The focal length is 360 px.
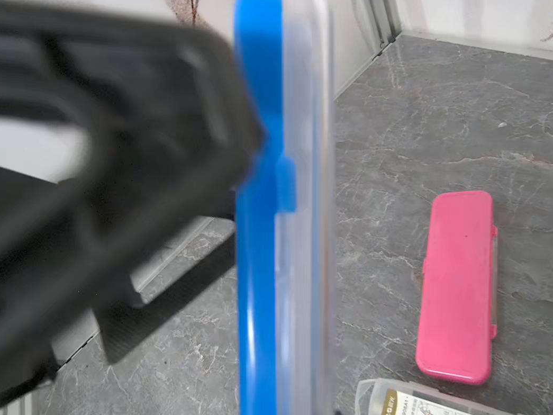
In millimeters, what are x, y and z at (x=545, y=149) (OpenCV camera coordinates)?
(256, -51, 339)

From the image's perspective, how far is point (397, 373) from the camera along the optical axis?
11.14 inches

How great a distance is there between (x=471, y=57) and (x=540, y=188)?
0.218 metres

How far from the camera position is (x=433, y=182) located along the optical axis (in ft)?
1.246

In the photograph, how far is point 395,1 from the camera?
57.0 centimetres

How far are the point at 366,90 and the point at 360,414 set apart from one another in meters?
0.416

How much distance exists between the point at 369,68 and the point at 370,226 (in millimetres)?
283

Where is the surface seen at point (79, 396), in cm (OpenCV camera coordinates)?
(-25.1, 22.5, 44.6)

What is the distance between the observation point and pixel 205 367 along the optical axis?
1.237 feet

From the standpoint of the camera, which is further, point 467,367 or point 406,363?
point 406,363

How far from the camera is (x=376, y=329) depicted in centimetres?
31.3

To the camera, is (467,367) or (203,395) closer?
(467,367)

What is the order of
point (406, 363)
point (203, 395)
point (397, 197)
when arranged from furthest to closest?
point (397, 197) > point (203, 395) > point (406, 363)

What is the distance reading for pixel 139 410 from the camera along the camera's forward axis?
38.6cm

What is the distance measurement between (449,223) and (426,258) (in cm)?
3.7

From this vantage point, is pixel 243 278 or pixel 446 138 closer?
pixel 243 278

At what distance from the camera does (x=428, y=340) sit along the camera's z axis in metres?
0.270

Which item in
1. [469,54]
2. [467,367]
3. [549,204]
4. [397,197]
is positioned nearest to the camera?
[467,367]

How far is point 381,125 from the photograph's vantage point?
1.549 feet

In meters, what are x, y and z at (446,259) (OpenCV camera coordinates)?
(0.146, 0.042, 0.300)

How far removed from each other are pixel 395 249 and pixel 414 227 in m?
0.029

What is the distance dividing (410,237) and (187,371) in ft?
0.899

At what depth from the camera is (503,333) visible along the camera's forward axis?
0.264m
